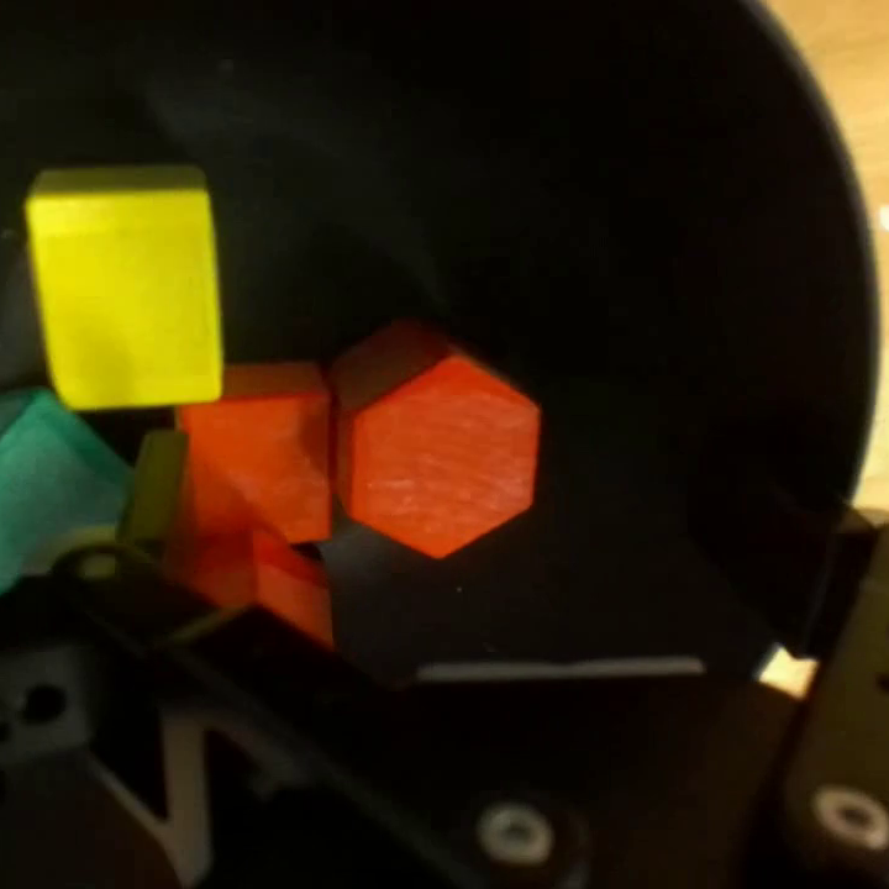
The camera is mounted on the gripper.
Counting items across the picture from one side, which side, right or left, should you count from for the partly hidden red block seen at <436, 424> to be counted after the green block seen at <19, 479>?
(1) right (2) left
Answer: 2
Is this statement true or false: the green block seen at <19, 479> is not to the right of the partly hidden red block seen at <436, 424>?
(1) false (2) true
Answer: 2
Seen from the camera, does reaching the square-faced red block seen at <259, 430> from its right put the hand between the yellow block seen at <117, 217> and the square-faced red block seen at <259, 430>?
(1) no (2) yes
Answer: 1
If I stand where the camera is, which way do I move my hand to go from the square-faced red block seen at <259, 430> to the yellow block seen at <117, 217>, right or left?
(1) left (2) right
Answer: 1
